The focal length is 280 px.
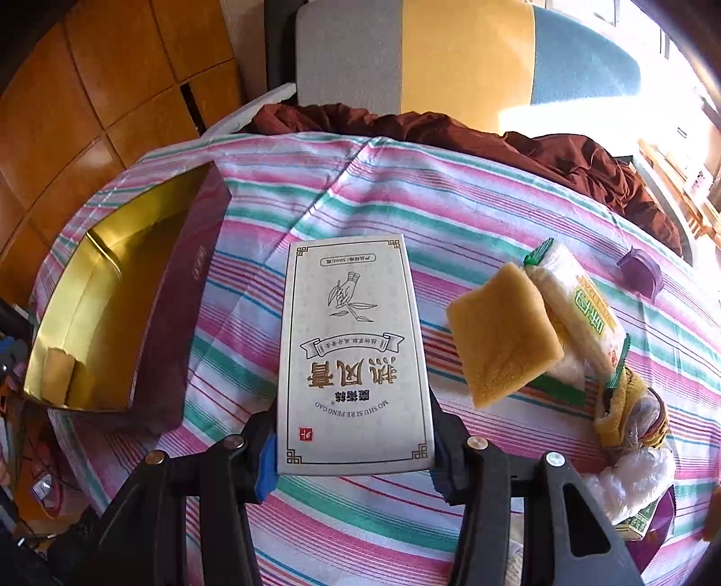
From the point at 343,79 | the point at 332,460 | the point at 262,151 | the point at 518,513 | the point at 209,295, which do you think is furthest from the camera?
the point at 343,79

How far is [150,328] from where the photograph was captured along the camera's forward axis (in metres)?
0.14

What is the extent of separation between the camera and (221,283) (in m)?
0.22

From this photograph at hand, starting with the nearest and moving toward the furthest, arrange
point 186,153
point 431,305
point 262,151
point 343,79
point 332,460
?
point 332,460 → point 431,305 → point 262,151 → point 186,153 → point 343,79

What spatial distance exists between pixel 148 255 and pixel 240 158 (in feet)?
0.65

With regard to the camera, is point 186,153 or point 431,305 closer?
point 431,305

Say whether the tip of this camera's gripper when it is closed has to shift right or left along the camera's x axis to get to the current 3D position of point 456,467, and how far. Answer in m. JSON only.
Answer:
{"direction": "right", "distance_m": 0.028}

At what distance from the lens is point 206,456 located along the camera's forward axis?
66 millimetres

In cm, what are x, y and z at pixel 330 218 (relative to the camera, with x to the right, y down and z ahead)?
(-2.2, -9.0, 24.9)

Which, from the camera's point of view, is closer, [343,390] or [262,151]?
[343,390]

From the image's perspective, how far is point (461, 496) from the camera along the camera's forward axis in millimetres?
61

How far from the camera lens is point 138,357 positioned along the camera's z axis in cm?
12.7

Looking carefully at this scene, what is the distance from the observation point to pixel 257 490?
2.47 inches

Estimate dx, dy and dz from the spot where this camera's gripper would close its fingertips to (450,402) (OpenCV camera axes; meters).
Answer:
(0.057, 0.016, 0.024)

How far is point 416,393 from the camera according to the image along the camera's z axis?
0.09 meters

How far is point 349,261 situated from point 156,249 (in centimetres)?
28.5

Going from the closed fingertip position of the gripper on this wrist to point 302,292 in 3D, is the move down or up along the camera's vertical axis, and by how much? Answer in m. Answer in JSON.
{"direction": "up", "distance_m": 0.046}

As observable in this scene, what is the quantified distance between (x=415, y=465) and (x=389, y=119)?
0.42m

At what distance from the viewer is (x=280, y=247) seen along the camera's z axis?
0.23 metres

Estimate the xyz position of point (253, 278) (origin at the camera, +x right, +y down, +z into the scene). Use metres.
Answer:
(-0.082, -0.030, 0.212)

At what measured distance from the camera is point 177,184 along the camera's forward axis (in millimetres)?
264

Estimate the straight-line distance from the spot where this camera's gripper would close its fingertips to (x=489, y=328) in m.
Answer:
0.08

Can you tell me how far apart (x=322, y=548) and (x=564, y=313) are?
0.657ft

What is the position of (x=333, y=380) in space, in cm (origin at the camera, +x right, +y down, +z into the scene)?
(-0.7, 2.3, 9.6)

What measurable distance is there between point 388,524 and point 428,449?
0.08 metres

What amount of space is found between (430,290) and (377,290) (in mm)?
93

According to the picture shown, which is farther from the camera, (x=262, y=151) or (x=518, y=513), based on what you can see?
(x=262, y=151)
